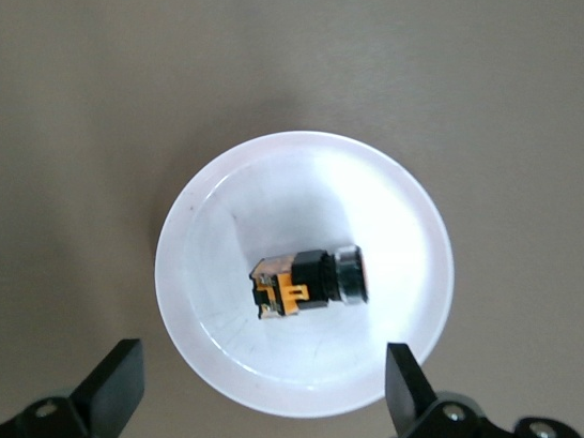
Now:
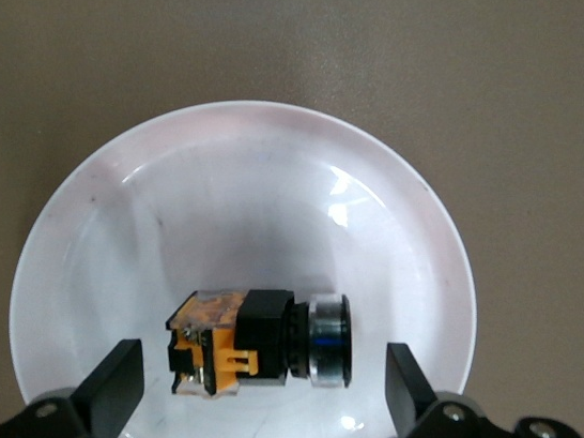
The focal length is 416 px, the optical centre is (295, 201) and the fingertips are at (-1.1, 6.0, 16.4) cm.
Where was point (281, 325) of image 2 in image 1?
[319, 268]
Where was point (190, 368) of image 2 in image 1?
[267, 302]
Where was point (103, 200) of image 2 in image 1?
[198, 208]
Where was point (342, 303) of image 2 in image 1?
[356, 251]
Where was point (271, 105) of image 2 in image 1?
[293, 133]
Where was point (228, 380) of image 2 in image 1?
[291, 305]
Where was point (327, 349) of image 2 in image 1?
[350, 279]
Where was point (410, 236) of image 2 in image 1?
[399, 202]
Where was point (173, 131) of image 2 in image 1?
[235, 158]
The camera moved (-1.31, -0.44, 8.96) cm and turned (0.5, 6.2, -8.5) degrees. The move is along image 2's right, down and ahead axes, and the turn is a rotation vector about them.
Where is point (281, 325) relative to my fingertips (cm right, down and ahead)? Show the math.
Same point in image 1: (319, 268)
Lens distortion: small
Corrected for the turn = (319, 268) rotated by (-0.5, -6.2, 8.5) degrees = (264, 271)
Parallax in y = 271 - 325 = -54 px
Pixels from centre = 271 - 201 = 70 px
Depth = (focal length * move down - pixels from centre * move ahead) / parallax = (416 * (-0.44) - 70 * 8.96) / (-54) = (-183.04 - 627.2) / (-54) = -810.24 / (-54) = 15.0 cm
Right of the camera = (x - centre x) * depth / focal length = (281 - 295) * 15.0 / 416 = -0.5 cm
Down from the camera = (y - centre y) * depth / focal length = (325 - 201) * 15.0 / 416 = 4.5 cm
Offset = (right, down, depth) - fingertips = (-0.5, 4.5, 15.0) - (-1.1, 6.0, 16.4) = (0.6, -1.5, -1.4) cm
Would the fingertips close on that exact spot? maybe
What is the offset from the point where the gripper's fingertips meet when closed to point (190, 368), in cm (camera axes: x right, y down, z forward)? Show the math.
Same point in image 1: (267, 302)
Lens distortion: small
Corrected for the turn = (267, 302) rotated by (-0.5, -6.2, 8.5) degrees = (206, 299)
Parallax in y = 299 - 368 = -69 px
Pixels from centre = 299 - 201 = 98 px
Depth = (focal length * move down - pixels from centre * move ahead) / parallax = (416 * (-0.44) - 98 * 8.96) / (-69) = (-183.04 - 878.08) / (-69) = -1061.12 / (-69) = 15.4 cm
Right of the camera = (x - centre x) * depth / focal length = (190 - 295) * 15.4 / 416 = -3.9 cm
Down from the camera = (y - centre y) * depth / focal length = (368 - 201) * 15.4 / 416 = 6.2 cm
Offset = (right, down, depth) - fingertips = (-3.9, 6.2, 15.4) - (-1.1, 6.0, 16.4) = (-2.8, 0.2, -1.0) cm
Would the fingertips close on that exact spot? maybe
